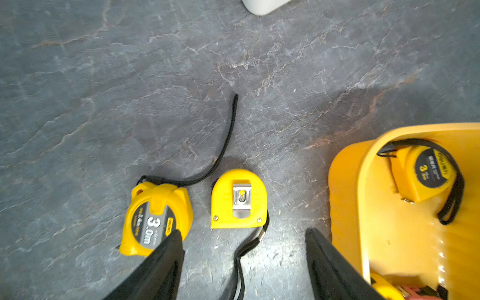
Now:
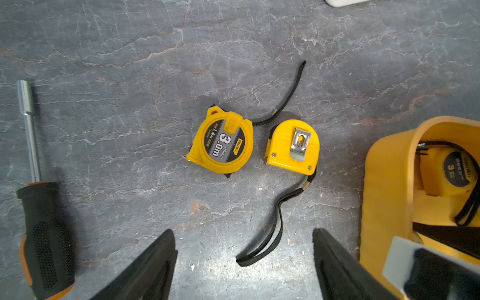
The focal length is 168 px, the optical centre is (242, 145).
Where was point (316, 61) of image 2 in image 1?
[252, 88]
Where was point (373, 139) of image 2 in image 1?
[332, 158]
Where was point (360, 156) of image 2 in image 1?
[320, 181]
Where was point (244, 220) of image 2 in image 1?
[205, 284]
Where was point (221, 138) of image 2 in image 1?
[149, 222]
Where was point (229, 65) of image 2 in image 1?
[154, 122]
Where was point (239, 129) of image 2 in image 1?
[167, 207]
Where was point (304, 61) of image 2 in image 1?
[236, 94]
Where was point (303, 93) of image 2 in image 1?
[243, 129]
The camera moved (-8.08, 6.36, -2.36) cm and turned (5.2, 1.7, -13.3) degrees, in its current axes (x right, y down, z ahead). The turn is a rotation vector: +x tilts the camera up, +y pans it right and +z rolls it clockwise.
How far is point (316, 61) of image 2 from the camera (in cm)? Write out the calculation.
Same point in image 1: (252, 88)
Lens distortion: small, but non-square pixels can throw off triangulation
Depth by eye: about 22.3 cm
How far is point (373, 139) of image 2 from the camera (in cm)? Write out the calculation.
Same point in image 1: (332, 158)
Lens distortion: small
With the camera's turn undone = (332, 158) rotated by (-5.2, -1.7, 13.3) degrees = (320, 193)
Shift in y = 193 - 139 = 54 px
Pixels from centre = 193 - 145 = 48 px
Depth = (focal length * move down - pixels from centre * move ahead) / shift = (168 * 6.36 - 48 * (-2.36)) / 54 = (1068.48 - (-113.28)) / 54 = 1181.76 / 54 = 21.9 cm
